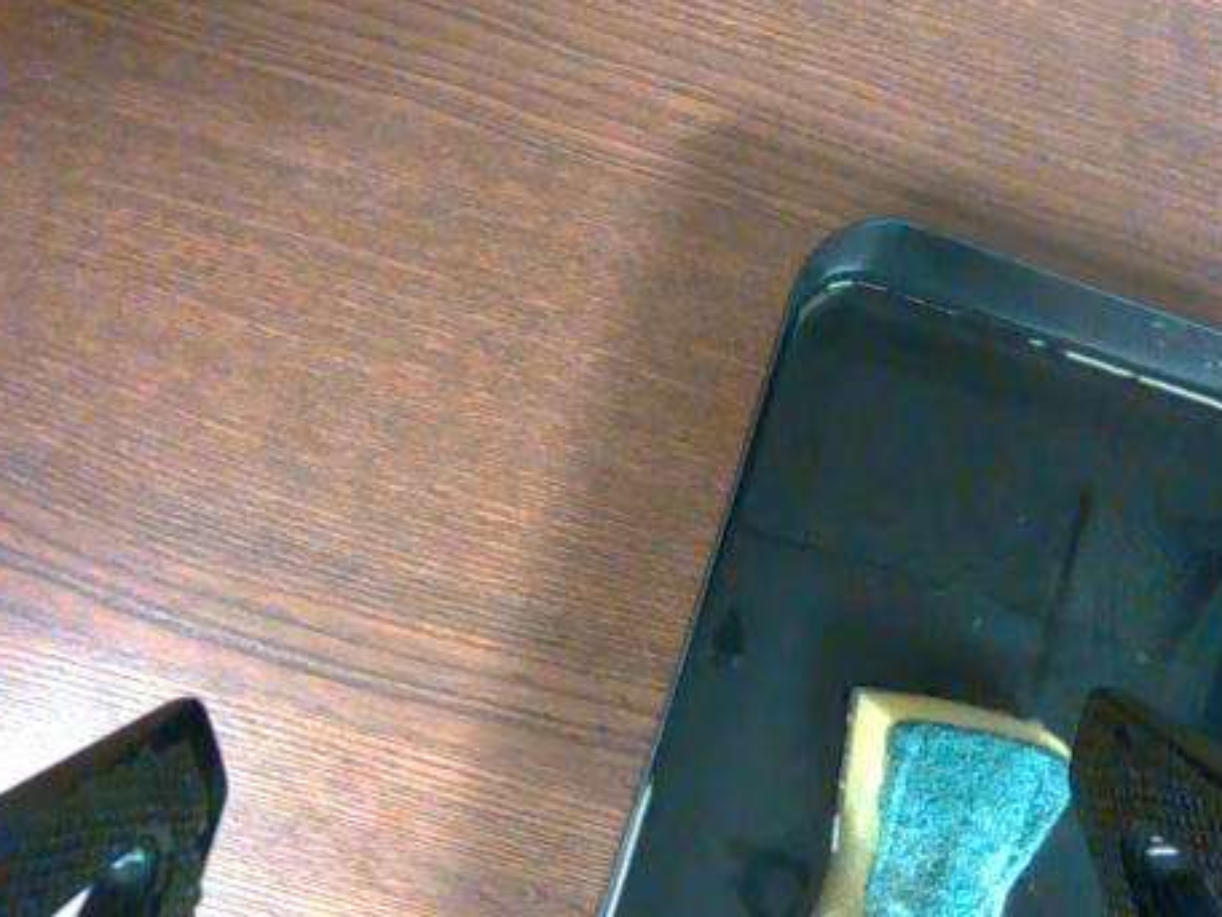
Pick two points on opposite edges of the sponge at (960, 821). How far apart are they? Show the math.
True span ≈ 5.2 cm
Endpoints: (840, 800), (1046, 836)
Apparent span = √((1046 − 840)² + (836 − 800)²) = 209 px
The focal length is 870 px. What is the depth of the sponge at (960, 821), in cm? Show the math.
Depth = focal length × true span / apparent span = 870 × 5.2 / 209 = 21.6 cm
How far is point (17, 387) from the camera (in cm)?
24.3
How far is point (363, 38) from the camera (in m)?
0.253
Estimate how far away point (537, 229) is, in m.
0.253
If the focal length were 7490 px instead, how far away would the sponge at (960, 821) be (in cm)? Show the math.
Depth = focal length × true span / apparent span = 7490 × 5.2 / 209 = 186.4 cm
